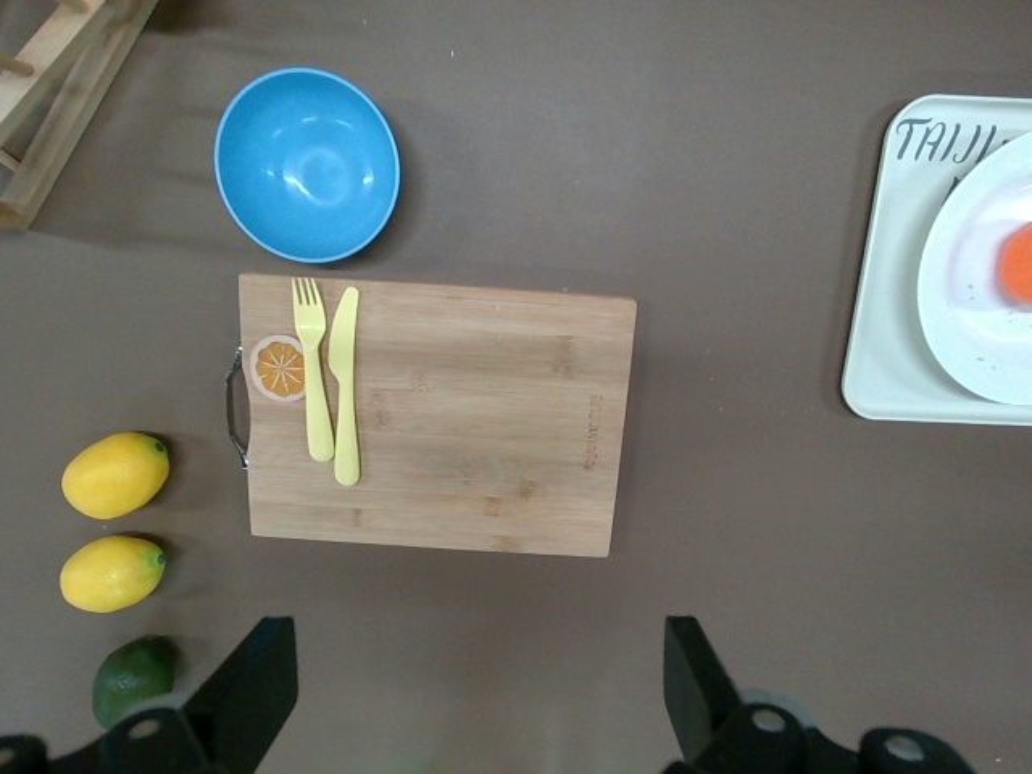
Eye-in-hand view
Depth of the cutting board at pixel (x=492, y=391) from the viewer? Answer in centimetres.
53.3 centimetres
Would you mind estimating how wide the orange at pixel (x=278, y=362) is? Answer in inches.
1.7 inches
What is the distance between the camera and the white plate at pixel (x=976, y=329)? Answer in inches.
21.1 inches
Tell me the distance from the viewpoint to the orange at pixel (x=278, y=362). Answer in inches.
20.5 inches
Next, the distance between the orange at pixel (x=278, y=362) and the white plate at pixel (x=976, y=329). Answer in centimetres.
59.7 centimetres
